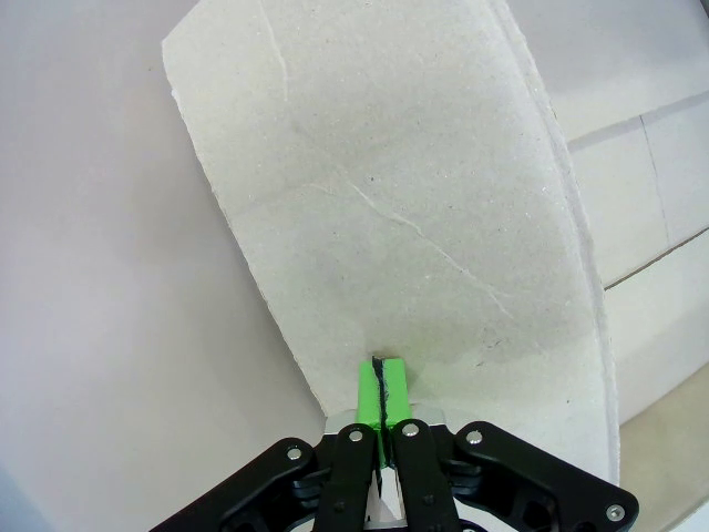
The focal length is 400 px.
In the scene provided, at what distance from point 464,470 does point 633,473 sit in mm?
221

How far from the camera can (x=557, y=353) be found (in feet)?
0.407

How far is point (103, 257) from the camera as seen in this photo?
0.677ft

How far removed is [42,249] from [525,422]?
0.929ft

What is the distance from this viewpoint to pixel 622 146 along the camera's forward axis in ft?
0.649

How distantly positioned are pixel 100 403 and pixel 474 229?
0.263 meters

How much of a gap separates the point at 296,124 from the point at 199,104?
5.5cm

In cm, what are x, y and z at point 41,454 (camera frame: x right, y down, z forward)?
(-26.9, 15.8, 24.5)

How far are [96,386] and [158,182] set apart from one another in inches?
5.80

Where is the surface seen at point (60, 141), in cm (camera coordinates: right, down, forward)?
(-17.5, -7.8, 18.7)

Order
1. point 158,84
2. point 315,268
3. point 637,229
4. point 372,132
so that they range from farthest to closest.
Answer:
1. point 637,229
2. point 158,84
3. point 315,268
4. point 372,132

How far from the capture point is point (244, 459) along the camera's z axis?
243 mm

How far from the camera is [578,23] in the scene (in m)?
0.178

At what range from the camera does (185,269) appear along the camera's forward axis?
21.0cm

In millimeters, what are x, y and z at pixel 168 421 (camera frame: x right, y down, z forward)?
(-122, 100, 235)

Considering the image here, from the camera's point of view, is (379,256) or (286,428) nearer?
(379,256)

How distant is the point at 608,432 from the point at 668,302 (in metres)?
0.162

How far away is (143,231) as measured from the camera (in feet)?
0.668

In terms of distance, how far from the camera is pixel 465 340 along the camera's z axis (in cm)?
13.7

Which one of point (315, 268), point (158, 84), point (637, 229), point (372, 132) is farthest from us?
point (637, 229)

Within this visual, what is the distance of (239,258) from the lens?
0.210m

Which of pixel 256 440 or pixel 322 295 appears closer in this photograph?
pixel 322 295

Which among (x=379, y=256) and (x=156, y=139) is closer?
(x=379, y=256)
